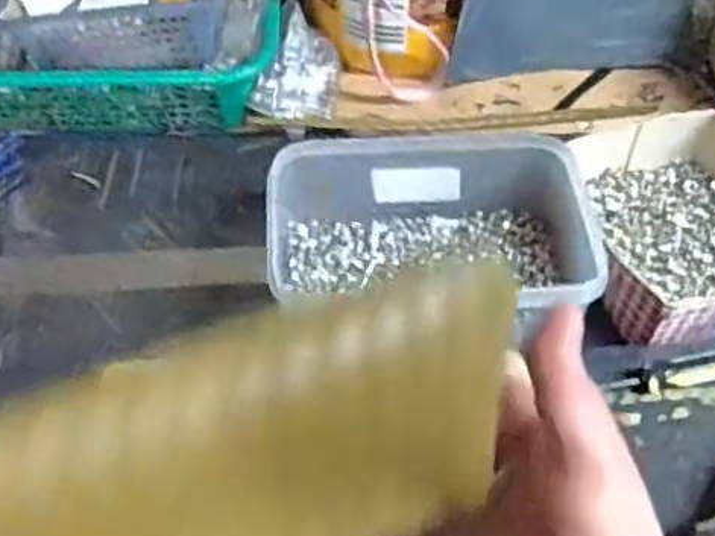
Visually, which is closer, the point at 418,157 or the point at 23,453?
the point at 23,453

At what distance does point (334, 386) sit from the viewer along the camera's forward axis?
0.727ft

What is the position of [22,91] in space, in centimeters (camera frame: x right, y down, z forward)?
(-25.8, -13.5, 63.9)

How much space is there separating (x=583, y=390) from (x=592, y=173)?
36.4 centimetres

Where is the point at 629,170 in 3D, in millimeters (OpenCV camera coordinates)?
(193, -70, 613)

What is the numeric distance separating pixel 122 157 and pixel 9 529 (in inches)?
18.88

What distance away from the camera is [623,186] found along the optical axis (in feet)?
1.98

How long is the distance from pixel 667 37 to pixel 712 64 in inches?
1.79

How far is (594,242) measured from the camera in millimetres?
505

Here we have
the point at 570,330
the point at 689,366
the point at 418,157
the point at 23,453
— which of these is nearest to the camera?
the point at 23,453

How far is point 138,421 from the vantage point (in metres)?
0.20

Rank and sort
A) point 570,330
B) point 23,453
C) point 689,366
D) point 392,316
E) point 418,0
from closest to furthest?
1. point 23,453
2. point 392,316
3. point 570,330
4. point 689,366
5. point 418,0

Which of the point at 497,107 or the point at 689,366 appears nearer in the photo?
the point at 689,366

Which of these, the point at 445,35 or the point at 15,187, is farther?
the point at 445,35

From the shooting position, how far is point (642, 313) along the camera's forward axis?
1.697ft

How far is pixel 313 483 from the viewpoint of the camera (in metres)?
0.25

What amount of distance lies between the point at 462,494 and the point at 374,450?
0.05 m

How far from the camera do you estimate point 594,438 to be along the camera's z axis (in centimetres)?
27.4

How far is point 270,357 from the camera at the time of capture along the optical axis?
0.691 feet

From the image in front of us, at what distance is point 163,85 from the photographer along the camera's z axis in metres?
0.63

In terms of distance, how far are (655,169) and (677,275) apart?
0.09m

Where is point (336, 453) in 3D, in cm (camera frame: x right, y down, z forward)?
(-0.6, 5.2, 24.7)

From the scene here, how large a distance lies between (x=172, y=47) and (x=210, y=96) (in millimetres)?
51
